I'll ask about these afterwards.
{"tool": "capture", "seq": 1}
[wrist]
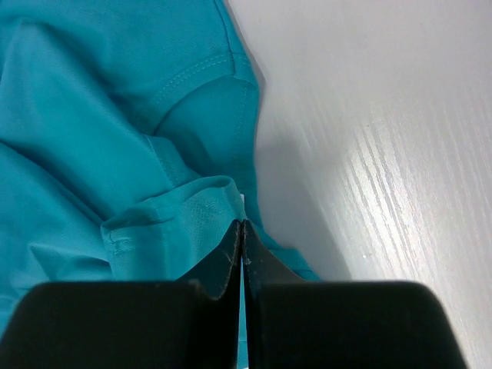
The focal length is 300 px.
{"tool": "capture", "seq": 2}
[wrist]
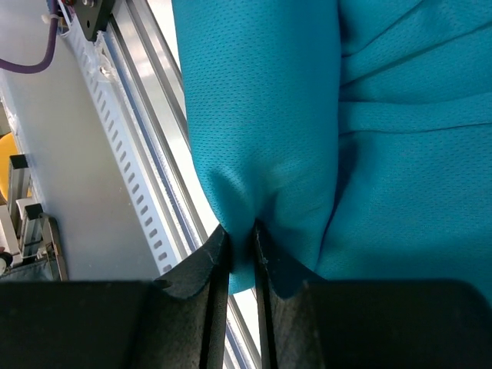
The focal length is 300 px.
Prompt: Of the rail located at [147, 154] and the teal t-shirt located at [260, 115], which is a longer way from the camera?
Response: the rail

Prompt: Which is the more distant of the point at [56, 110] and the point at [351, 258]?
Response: the point at [56, 110]

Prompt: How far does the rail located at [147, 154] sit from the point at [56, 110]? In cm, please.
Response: 24.6 centimetres

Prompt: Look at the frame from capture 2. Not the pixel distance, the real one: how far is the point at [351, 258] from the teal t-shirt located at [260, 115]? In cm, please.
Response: 7.8 centimetres

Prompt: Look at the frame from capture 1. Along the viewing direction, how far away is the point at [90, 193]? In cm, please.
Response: 22.5 centimetres

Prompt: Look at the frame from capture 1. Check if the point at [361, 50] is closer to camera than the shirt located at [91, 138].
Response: yes

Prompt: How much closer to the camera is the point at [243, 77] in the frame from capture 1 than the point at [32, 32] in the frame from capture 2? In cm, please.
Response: 23.3 centimetres

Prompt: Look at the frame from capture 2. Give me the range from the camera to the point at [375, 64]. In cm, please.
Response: 11.8 centimetres

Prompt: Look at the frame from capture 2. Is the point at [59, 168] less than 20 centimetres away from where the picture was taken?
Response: no

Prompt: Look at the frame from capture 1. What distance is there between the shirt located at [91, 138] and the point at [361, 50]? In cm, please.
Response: 18.4 centimetres

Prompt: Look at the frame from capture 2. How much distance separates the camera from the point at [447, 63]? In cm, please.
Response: 10.2 centimetres

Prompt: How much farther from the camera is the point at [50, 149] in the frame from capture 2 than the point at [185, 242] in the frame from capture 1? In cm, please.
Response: 25.1 centimetres

